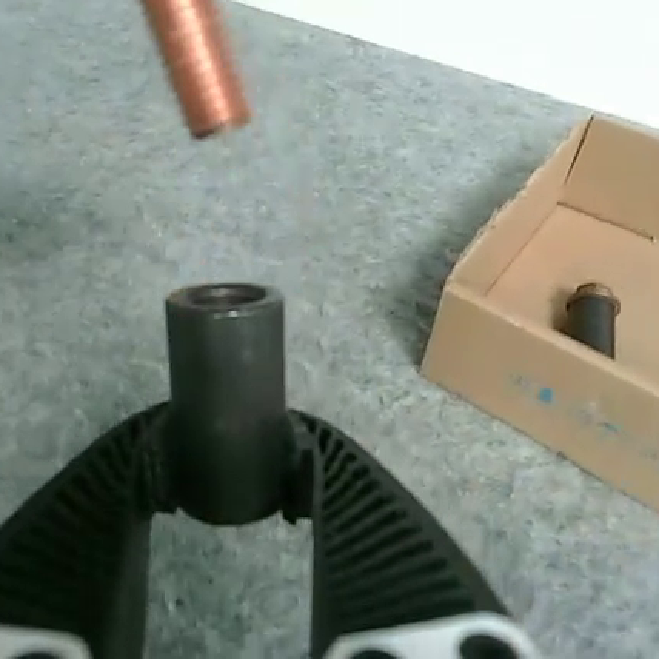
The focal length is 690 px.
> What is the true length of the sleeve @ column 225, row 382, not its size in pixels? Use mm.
40 mm
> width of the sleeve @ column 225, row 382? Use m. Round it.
0.02 m
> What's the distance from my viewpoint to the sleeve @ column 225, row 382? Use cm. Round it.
11 cm
